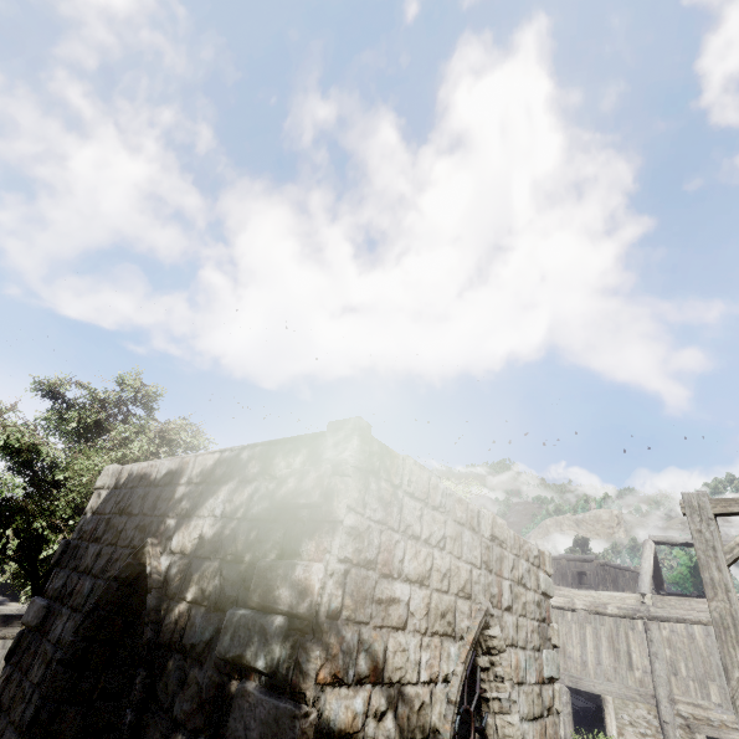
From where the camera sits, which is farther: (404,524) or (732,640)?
(732,640)

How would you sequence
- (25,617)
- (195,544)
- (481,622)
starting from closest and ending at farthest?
(195,544) < (481,622) < (25,617)

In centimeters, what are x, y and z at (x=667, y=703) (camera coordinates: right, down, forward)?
(960, 1091, 1246)

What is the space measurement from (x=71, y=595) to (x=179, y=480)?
235cm

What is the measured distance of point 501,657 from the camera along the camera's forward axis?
16.5 ft

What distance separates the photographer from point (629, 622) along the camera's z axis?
46.8ft

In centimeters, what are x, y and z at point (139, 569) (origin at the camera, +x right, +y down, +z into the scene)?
(-283, 252, 482)

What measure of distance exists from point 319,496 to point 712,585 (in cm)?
518

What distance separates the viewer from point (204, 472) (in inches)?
199

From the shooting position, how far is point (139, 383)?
11.3m

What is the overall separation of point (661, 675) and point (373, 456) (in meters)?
16.2

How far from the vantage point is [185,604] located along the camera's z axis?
3.96 meters

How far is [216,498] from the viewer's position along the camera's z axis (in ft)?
15.1

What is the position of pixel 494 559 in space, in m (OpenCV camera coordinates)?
(1.79, 2.78, 5.60)

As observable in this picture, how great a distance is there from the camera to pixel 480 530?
542 centimetres

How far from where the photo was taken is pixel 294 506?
12.1 ft

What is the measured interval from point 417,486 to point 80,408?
10907 millimetres

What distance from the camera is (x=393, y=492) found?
4.03 meters

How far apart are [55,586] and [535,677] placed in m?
7.43

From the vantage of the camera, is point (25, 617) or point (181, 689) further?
point (25, 617)

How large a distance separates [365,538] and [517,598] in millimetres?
3845

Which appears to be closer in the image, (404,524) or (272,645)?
(272,645)

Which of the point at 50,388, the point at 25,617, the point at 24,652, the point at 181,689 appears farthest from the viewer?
the point at 50,388
